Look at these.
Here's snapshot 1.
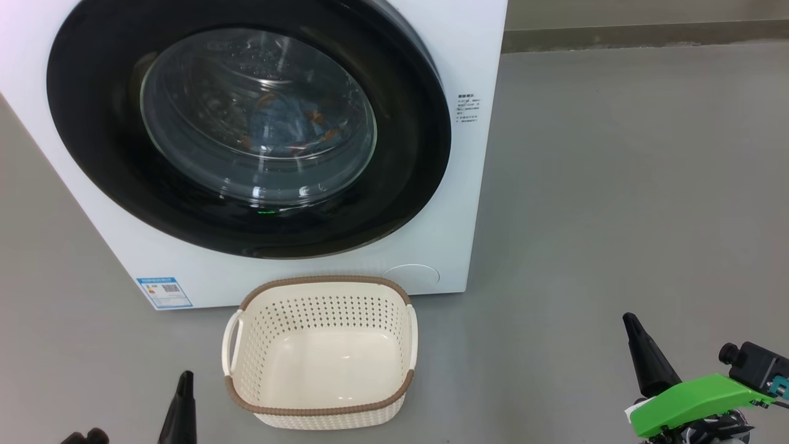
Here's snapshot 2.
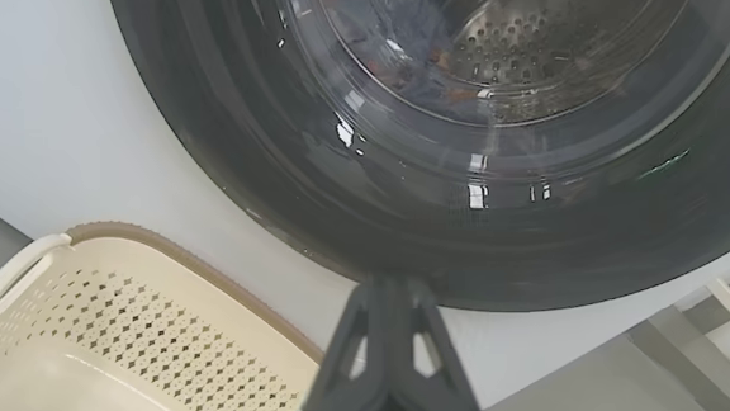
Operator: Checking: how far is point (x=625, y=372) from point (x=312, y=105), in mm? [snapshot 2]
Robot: About 1231 mm.
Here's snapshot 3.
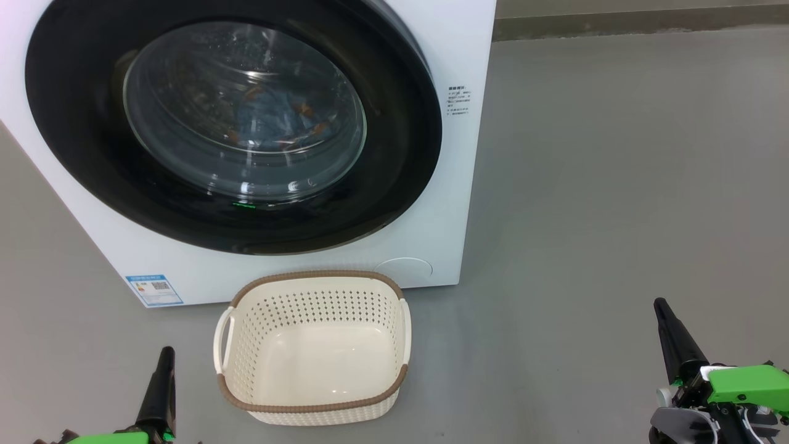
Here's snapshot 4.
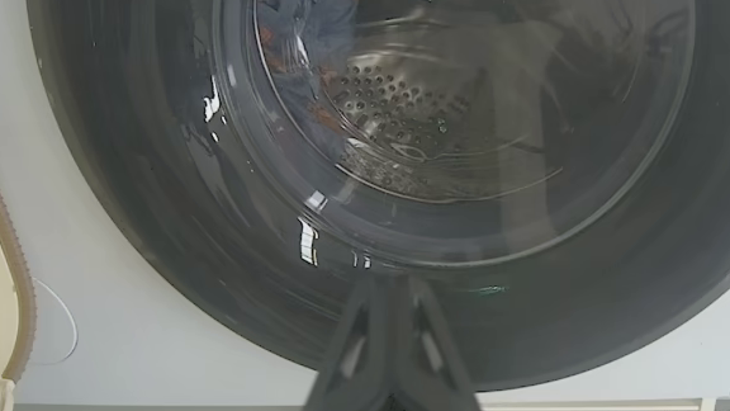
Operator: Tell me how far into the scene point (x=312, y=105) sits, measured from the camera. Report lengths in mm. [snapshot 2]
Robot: Roughly 435 mm from the viewpoint.
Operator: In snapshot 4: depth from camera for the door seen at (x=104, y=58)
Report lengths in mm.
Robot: About 386 mm from the camera.
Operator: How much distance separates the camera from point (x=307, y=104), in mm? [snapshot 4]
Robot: 440 mm.
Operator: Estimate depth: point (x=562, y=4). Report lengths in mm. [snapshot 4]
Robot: 382 mm.
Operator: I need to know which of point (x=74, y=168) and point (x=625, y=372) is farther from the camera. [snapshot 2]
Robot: It would be point (x=625, y=372).
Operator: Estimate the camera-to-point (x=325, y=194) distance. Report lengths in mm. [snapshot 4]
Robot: I'd estimate 469 mm.
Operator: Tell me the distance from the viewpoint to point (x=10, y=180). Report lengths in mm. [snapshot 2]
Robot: Approximately 526 mm.
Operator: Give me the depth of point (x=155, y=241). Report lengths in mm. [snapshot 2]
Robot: Maybe 502 mm.
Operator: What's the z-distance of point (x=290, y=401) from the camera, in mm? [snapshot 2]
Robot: Point (x=290, y=401) sits about 561 mm away.
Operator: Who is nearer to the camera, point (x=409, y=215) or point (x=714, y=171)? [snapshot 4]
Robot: Point (x=714, y=171), I think.
